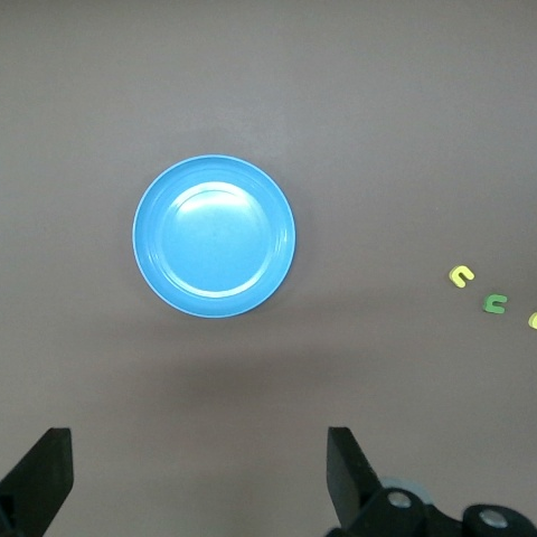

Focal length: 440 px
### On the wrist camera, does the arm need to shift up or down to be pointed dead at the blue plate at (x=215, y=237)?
Go up to aim at the blue plate at (x=215, y=237).

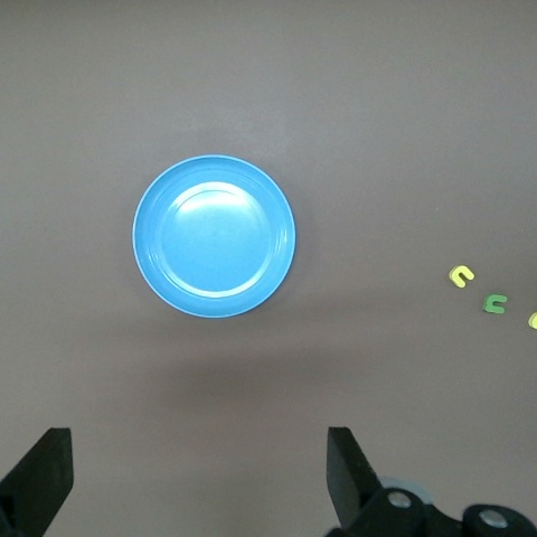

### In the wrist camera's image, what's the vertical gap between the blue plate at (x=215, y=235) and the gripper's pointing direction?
A correction of 76 mm up.

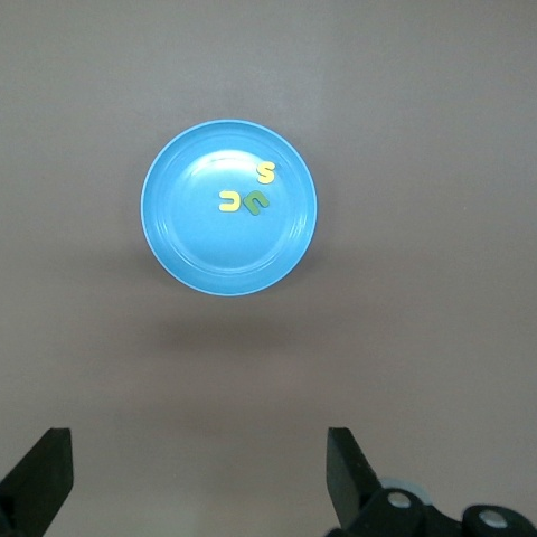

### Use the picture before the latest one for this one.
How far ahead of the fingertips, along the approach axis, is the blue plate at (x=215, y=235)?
About 386 mm.

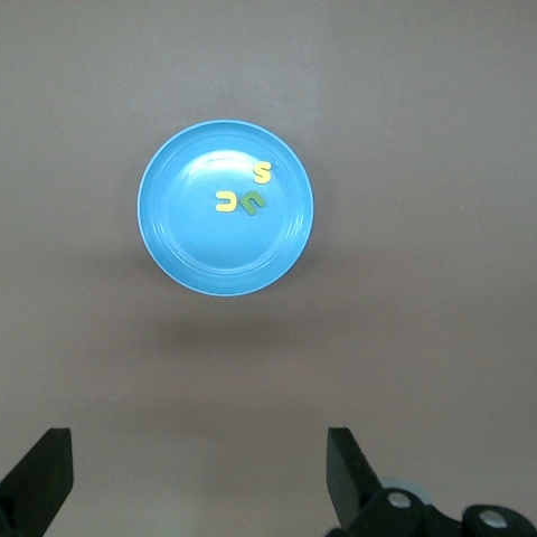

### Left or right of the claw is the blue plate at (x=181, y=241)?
Left, no doubt.

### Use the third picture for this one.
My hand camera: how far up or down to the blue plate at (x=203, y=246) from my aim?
63 mm up.

